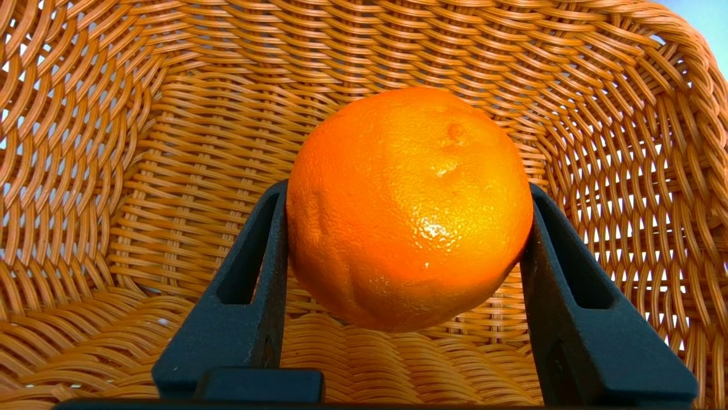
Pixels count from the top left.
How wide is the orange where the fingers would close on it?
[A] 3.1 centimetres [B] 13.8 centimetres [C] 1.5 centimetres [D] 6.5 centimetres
D
